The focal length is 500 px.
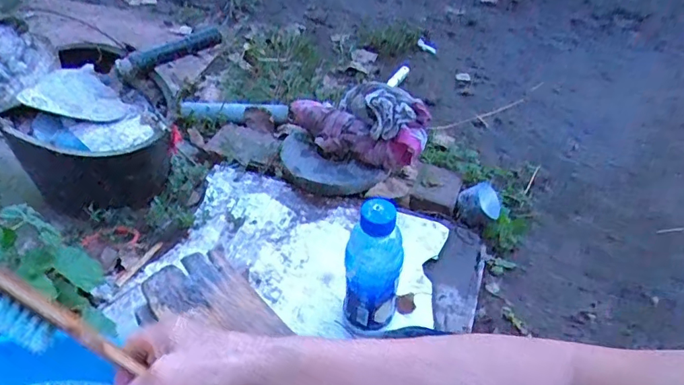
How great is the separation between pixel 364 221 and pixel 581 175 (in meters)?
0.709

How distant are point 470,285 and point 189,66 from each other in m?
0.907

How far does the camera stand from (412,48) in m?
1.397

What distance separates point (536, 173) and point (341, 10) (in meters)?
0.862

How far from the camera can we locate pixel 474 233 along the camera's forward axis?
0.859 metres

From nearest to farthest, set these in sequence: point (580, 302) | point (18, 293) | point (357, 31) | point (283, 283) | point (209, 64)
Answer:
point (18, 293) → point (283, 283) → point (580, 302) → point (209, 64) → point (357, 31)

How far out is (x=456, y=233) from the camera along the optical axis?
837 mm

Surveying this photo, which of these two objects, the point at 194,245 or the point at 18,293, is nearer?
the point at 18,293

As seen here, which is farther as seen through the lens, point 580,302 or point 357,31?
point 357,31

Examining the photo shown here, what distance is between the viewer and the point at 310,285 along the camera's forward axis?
29.24 inches

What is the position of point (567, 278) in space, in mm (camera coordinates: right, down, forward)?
(387, 147, 861)

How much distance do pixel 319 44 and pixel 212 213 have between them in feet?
2.259

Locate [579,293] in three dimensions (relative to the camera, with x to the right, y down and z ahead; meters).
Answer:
(0.394, 0.168, 0.836)

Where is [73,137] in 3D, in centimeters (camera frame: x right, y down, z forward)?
(-38.7, -7.9, 72.6)

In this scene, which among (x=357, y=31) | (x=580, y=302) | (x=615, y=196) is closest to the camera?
(x=580, y=302)

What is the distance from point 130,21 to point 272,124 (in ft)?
2.380

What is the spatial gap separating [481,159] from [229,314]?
613 mm

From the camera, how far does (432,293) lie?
740 millimetres

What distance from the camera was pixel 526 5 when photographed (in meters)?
1.636

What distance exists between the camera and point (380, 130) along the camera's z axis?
0.855 metres

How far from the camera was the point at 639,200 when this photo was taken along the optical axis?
1000 mm

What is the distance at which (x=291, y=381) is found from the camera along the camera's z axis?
0.307 m

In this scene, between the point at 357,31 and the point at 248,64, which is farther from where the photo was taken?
the point at 357,31
